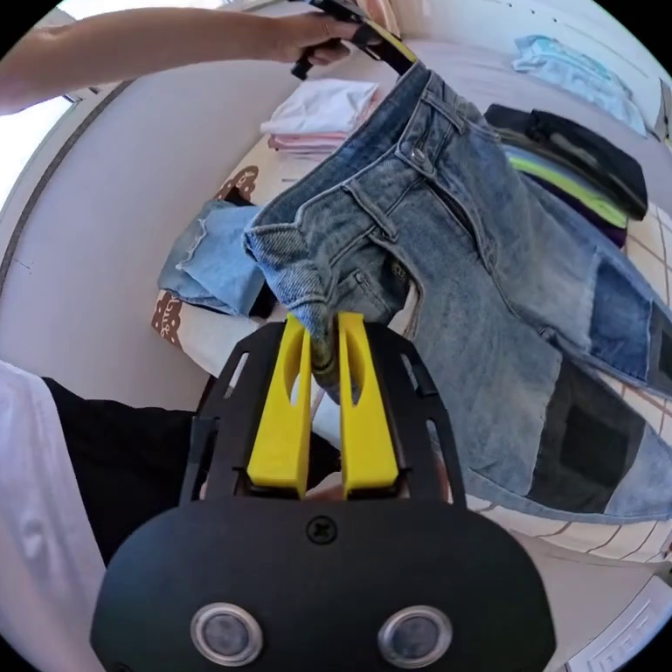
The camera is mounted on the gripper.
- How far off is point (242, 138) from whoever took this picture?
(1) 64.2 centimetres
(2) 249.8 centimetres
(3) 126.6 centimetres
- (1) 64.2 centimetres
- distance camera point (201, 253)
(1) 94.3 centimetres
(2) 48.9 centimetres
- (2) 48.9 centimetres
- Which is the closer of the two, point (289, 440) or point (258, 319)?
(1) point (289, 440)
(2) point (258, 319)
- (1) point (289, 440)
